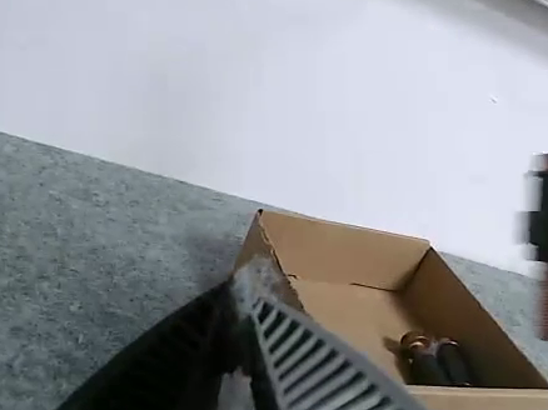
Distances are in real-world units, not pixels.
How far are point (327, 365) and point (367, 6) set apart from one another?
38.6cm

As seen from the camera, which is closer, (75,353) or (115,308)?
(75,353)

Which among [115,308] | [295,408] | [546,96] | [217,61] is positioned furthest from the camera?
[546,96]

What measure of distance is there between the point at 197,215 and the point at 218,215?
2.1 centimetres

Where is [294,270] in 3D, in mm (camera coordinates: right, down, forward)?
(15, 48, 408)

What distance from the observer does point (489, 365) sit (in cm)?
36.8

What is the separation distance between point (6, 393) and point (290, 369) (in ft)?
0.613

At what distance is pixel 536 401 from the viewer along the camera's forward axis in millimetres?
315

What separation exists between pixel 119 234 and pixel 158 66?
135 mm

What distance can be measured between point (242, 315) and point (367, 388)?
3.3 cm

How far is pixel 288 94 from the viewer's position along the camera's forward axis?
0.458m

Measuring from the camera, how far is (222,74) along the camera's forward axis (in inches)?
17.24

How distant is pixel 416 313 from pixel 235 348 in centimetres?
34.4

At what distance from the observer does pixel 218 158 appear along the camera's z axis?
1.552ft

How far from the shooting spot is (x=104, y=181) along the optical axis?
0.419 metres

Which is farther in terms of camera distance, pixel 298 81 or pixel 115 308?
pixel 298 81

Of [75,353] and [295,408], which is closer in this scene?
[295,408]

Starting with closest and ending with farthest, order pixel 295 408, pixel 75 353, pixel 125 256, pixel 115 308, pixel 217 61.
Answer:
pixel 295 408
pixel 75 353
pixel 115 308
pixel 125 256
pixel 217 61

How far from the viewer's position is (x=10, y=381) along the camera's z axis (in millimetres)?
244

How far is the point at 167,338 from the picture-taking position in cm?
10.9

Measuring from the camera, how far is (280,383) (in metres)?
0.097

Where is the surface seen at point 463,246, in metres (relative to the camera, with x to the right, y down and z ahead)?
(0.193, 0.043, 0.579)

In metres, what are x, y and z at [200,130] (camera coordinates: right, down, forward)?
(-0.059, -0.060, 0.457)
